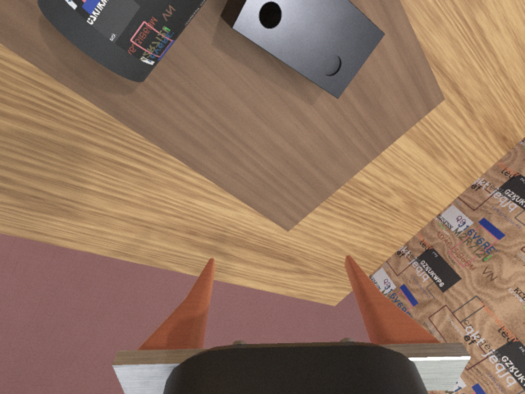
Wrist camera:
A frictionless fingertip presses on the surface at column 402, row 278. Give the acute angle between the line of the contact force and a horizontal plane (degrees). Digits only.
0
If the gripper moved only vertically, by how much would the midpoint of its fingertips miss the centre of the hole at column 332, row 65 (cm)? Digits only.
9.8
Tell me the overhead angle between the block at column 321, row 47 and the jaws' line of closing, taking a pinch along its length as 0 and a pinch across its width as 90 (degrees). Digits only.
34
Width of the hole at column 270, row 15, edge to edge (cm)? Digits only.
1.6
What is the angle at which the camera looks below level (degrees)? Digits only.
49
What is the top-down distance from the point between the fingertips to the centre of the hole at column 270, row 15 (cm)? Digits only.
9.3
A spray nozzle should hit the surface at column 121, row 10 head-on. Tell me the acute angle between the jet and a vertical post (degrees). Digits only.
1
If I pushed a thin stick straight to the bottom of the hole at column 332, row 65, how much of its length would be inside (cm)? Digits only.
0.3
